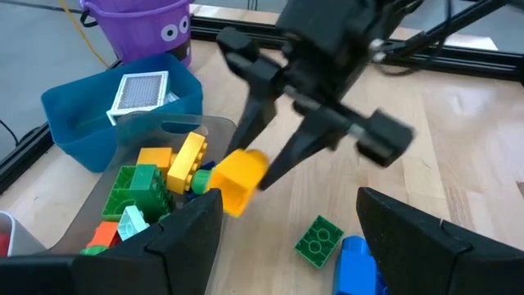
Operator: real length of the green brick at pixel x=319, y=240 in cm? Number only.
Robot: 5
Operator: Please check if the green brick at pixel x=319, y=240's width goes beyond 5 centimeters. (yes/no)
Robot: No.
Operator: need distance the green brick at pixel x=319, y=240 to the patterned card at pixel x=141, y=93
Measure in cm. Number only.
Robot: 30
